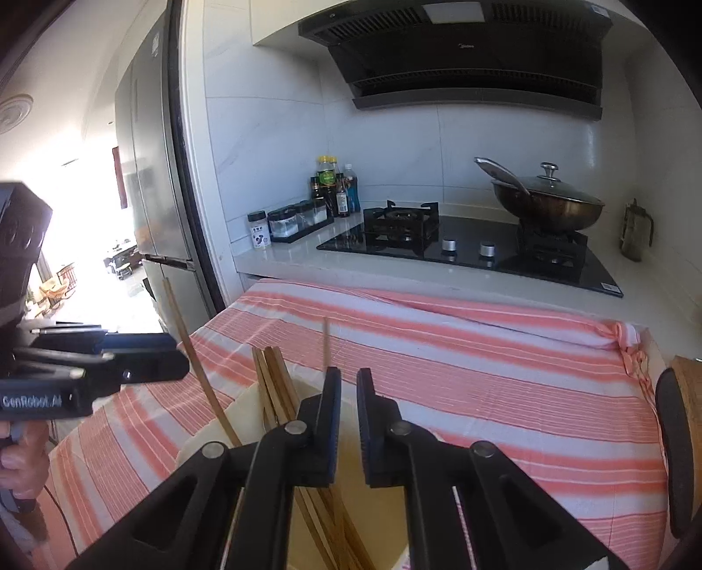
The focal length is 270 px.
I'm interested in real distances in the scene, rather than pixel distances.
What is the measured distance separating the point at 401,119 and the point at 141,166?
1083 mm

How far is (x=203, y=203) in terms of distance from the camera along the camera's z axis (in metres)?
0.63

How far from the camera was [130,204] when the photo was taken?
3.394ft

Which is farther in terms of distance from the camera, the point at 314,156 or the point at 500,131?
the point at 314,156

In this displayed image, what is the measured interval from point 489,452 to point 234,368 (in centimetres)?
41.8

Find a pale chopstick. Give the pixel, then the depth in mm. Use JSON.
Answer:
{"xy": [325, 340], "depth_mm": 437}

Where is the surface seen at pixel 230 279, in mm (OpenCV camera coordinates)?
(-351, -72, 764)

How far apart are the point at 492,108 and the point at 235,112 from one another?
0.85m

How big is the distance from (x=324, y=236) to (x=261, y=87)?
1.934 ft

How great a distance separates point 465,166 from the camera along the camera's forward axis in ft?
2.66

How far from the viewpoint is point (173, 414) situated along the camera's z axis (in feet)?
1.05

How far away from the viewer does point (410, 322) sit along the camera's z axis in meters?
0.45

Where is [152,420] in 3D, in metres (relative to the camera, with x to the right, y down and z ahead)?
(-0.299, 0.181, 0.306)

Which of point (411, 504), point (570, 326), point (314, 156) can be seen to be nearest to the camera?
point (411, 504)

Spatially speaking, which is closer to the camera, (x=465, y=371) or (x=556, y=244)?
(x=465, y=371)

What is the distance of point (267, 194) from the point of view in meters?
0.82

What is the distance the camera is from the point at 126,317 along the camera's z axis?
282.3cm

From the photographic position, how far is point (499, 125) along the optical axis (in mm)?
666
